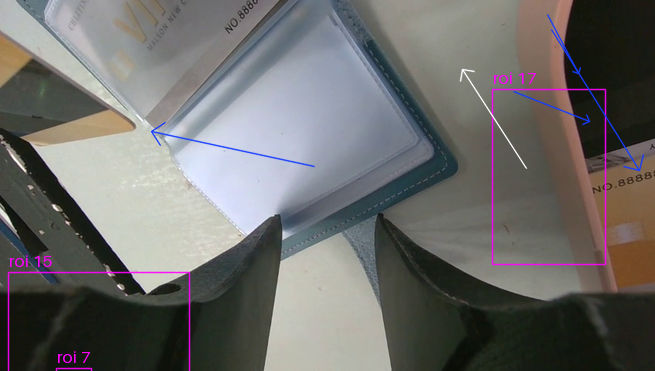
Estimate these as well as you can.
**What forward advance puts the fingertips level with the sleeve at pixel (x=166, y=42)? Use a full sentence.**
The gripper's remaining advance to be level with the sleeve at pixel (x=166, y=42) is 3.7 centimetres.

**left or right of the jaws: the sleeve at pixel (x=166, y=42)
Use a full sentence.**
In this image, the sleeve at pixel (x=166, y=42) sits on the gripper's left.

